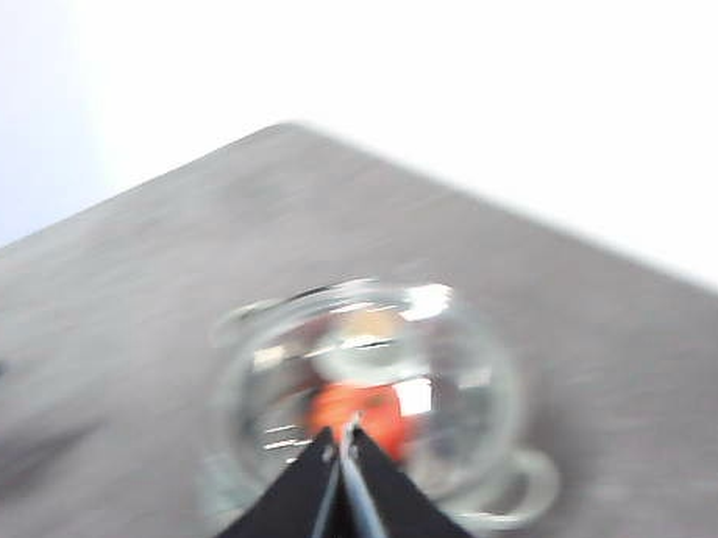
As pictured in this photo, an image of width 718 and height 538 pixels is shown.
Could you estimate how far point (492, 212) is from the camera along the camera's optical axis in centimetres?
94.5

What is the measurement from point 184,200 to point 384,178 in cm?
28.4

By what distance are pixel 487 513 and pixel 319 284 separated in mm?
414

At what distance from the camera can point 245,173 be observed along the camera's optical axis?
1032 millimetres

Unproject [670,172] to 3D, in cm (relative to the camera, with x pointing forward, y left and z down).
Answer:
(82.3, -35.5, -11.0)

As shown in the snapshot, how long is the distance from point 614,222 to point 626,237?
0.081ft

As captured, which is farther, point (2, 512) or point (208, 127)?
point (208, 127)

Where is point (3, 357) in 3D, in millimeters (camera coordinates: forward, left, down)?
(737, 376, 95)

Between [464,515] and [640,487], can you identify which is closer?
[464,515]

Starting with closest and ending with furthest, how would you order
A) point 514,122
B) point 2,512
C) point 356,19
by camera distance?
1. point 2,512
2. point 514,122
3. point 356,19

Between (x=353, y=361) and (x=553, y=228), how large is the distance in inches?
19.85

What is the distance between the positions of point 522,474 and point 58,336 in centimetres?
52.7

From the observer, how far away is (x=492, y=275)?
840mm

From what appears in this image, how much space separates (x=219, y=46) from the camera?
120.0 centimetres

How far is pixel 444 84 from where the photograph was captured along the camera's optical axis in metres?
0.974

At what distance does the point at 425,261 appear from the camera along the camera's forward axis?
2.826 feet

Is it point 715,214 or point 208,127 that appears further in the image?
point 208,127

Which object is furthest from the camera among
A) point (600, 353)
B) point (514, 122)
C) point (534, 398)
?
point (514, 122)

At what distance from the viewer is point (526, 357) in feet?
2.395

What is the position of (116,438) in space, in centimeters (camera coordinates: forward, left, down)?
(65.2, 22.9, 16.1)

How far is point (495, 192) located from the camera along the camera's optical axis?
98.6cm

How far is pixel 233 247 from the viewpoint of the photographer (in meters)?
0.889

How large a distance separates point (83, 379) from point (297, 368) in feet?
0.820
